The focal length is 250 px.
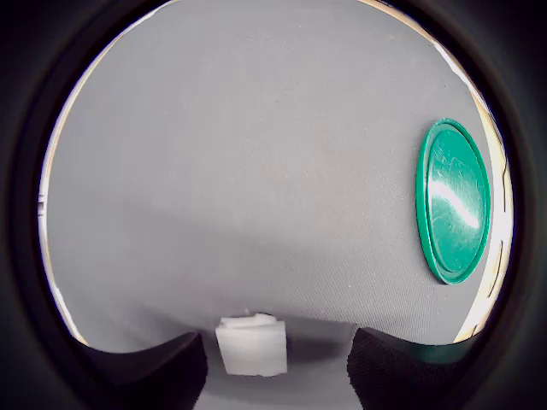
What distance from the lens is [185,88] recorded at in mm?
80

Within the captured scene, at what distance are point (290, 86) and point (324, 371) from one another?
123 mm

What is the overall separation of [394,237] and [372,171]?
26mm

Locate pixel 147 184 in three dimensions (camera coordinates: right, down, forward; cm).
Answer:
(-5.0, -1.1, 8.1)

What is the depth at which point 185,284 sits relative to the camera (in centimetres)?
8.1

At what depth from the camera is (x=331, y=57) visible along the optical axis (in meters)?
0.080

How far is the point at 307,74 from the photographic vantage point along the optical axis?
8.1 centimetres

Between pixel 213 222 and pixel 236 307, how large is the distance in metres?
0.032

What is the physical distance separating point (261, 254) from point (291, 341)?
3.8cm

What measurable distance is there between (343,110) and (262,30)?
0.061 m

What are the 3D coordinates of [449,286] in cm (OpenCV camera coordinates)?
(9.2, 4.0, 8.2)

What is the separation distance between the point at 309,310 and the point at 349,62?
0.105 metres

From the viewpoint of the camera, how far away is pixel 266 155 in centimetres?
8.1

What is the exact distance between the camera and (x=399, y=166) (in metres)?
0.081

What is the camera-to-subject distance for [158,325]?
0.081 metres

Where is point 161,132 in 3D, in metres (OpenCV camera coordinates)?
(-0.046, -0.032, 0.080)

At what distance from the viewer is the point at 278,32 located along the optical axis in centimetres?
8.0

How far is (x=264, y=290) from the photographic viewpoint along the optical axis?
0.081 metres
